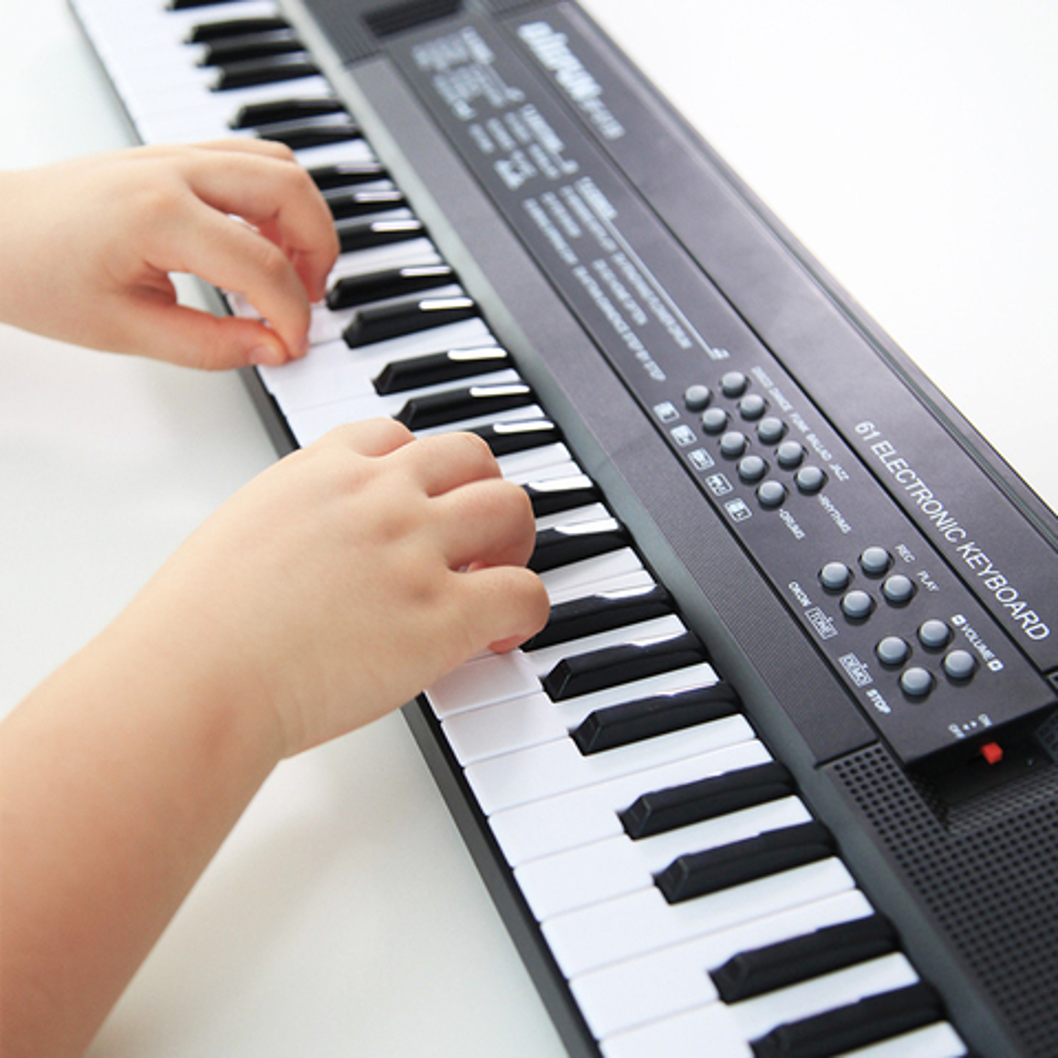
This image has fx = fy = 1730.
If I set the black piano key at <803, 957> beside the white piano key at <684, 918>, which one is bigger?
the white piano key

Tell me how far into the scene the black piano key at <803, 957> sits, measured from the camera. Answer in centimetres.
about 42.0 centimeters

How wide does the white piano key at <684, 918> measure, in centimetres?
about 1.4 centimeters

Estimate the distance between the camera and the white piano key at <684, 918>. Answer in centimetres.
about 42.5 centimeters

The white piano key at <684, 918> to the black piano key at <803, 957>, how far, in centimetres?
about 3.0 centimeters

